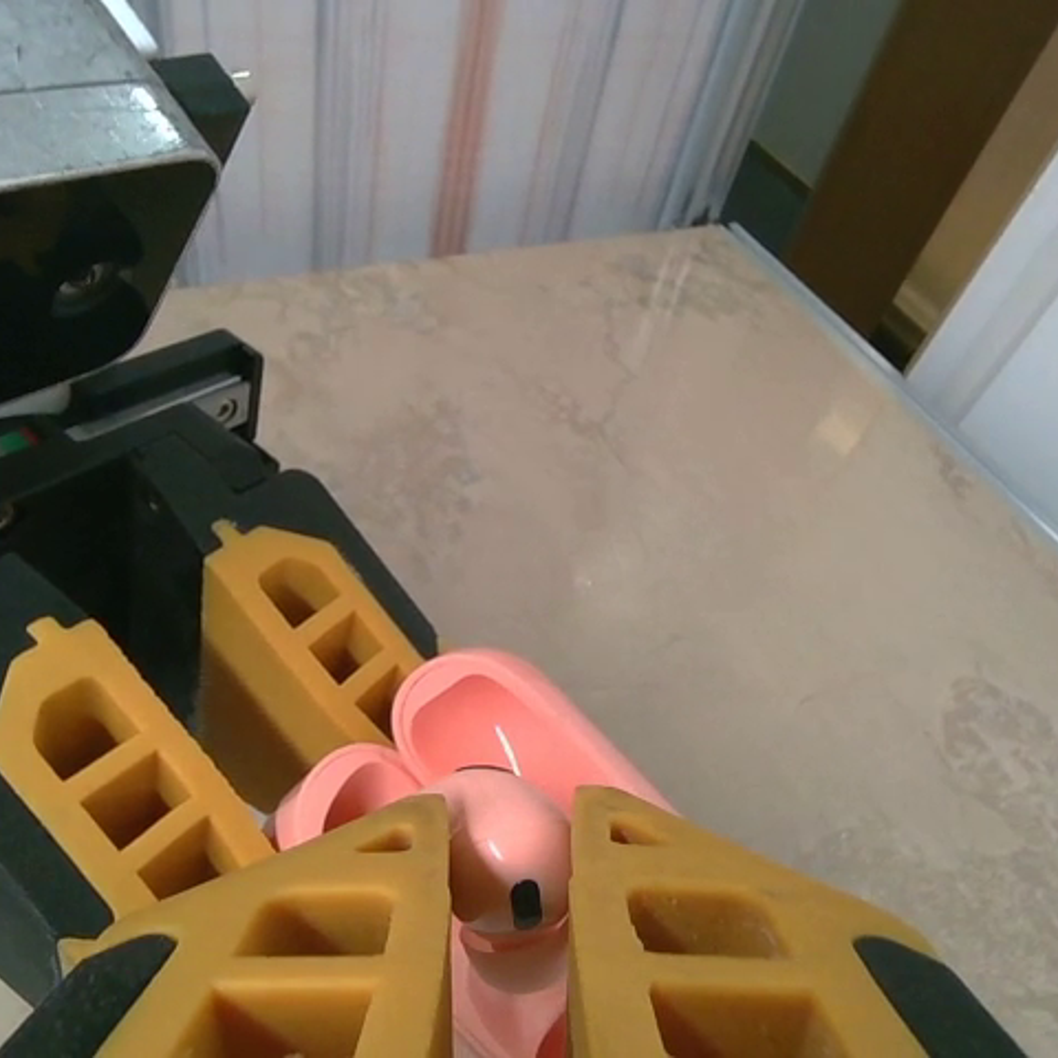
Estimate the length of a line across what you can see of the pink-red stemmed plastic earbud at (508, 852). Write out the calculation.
Actual size ≈ 1.7 cm
Opposite edges: (489, 767), (526, 933)
Size in the image = √((526 - 489)² + (933 - 767)²) = 170 px
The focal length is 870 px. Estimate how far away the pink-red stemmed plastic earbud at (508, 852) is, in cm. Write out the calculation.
Depth = focal length · actual size / size in the image = 870 · 1.7 / 170 = 8.7 cm
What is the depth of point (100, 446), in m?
0.130
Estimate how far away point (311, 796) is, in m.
0.111
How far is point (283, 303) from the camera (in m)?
0.595
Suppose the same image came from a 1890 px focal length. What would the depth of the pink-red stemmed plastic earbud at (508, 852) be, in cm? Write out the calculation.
Depth = focal length · actual size / size in the image = 1890 · 1.7 / 170 = 18.9 cm
